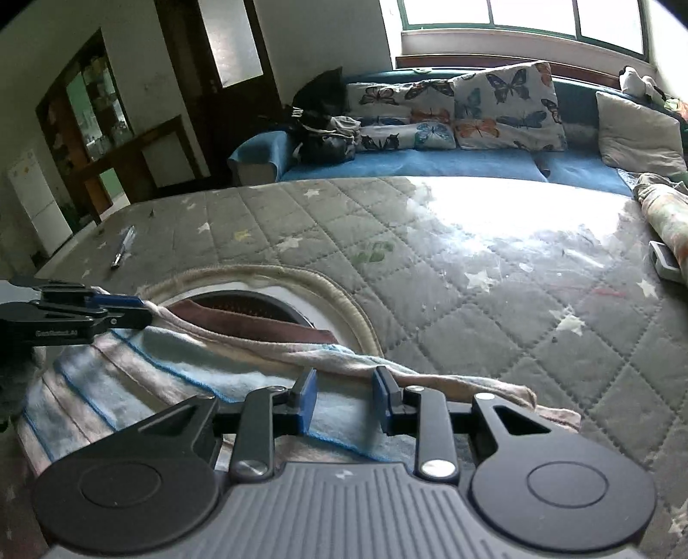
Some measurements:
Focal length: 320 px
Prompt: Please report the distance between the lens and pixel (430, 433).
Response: Approximately 7.0 centimeters.

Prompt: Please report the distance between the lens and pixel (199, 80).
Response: Approximately 198.2 centimeters.

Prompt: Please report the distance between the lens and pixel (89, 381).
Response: Approximately 21.1 centimeters.

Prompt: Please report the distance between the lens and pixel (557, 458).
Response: Approximately 5.0 centimeters.

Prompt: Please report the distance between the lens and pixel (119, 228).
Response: Approximately 49.7 centimeters.

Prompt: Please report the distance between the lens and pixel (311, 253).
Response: Approximately 28.4 centimeters.

